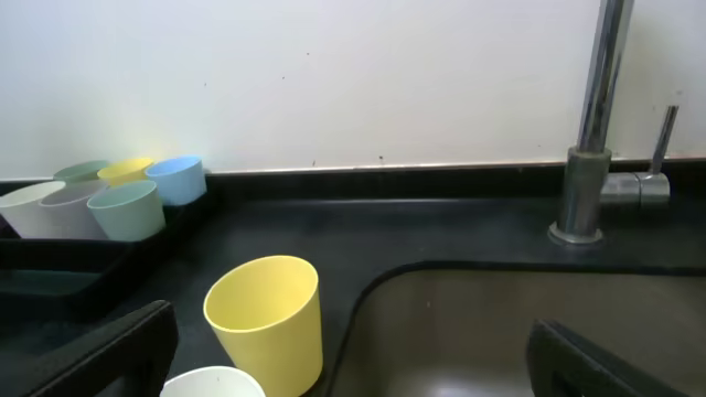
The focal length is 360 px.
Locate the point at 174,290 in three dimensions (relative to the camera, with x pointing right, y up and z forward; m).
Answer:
(-0.188, -0.095, 0.384)

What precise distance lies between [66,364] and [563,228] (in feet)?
1.382

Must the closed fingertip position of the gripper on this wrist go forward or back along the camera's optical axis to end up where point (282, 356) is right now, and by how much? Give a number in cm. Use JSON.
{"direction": "forward", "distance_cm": 13.0}

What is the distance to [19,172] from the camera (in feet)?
2.152

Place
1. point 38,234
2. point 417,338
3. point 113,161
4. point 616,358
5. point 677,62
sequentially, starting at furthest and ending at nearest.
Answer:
point 113,161 > point 38,234 > point 677,62 > point 417,338 > point 616,358

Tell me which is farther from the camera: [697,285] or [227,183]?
[227,183]

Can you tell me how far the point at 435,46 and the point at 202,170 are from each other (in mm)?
358

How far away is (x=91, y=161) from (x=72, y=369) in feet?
2.211

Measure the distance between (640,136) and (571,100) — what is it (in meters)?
0.096

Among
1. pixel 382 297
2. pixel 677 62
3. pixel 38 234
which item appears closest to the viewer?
pixel 382 297

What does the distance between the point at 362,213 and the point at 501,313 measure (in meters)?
0.220

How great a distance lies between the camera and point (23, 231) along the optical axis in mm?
447

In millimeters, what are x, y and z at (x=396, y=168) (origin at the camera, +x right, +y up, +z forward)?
(63, 47, 503)

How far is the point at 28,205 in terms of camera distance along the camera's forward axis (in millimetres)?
438

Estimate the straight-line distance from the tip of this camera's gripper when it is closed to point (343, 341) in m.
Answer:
0.212

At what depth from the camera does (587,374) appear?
74 mm

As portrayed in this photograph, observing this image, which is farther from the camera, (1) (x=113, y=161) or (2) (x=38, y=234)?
(1) (x=113, y=161)

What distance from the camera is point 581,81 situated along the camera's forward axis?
1.397ft

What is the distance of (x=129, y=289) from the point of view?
38.6 cm

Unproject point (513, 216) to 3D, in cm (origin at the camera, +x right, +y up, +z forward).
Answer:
(19.3, -1.7, 42.9)

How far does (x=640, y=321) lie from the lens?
11.31 inches

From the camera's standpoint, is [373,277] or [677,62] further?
[677,62]

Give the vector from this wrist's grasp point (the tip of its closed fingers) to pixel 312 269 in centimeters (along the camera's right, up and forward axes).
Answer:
(-2.8, -1.3, 15.9)

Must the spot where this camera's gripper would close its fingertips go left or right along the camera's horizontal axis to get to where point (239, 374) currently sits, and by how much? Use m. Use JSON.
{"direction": "left", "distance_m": 0.055}

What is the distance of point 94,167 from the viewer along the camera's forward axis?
1.844 ft

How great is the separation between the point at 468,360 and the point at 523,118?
1.039 ft

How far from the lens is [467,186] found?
1.583ft
